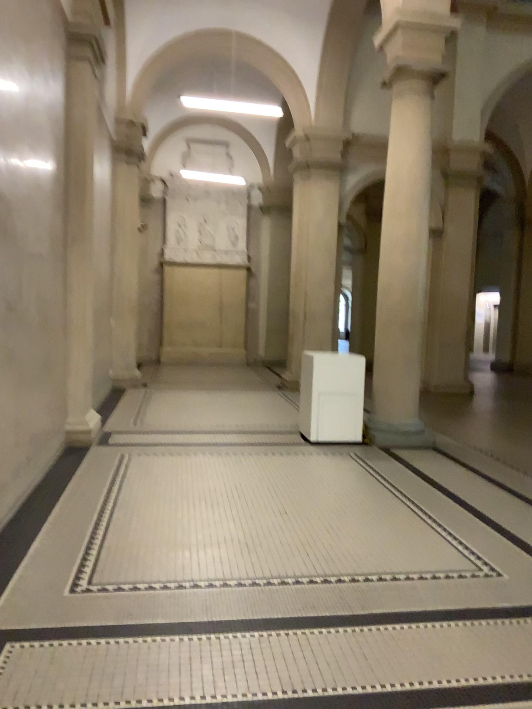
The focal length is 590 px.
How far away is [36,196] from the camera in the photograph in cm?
431

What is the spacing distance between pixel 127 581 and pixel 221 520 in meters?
1.02

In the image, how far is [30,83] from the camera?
3992 millimetres

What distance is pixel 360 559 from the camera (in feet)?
11.6

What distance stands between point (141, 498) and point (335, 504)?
4.82 feet

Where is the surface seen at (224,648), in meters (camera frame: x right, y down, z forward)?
(-0.19, 1.29, 2.57)

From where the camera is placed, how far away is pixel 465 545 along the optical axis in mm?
3777

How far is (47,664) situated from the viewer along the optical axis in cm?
240

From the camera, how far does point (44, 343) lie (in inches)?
191

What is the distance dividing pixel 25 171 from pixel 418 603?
3706 millimetres

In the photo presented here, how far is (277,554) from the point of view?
356 cm

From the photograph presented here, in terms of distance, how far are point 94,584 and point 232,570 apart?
75 centimetres

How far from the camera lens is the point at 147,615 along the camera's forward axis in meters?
2.81

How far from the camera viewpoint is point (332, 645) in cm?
261

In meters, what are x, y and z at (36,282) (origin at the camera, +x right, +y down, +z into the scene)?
(-1.78, -0.54, 4.53)

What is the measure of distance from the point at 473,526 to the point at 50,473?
3392 millimetres

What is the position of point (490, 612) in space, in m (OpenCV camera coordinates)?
(1.12, 1.30, 2.94)
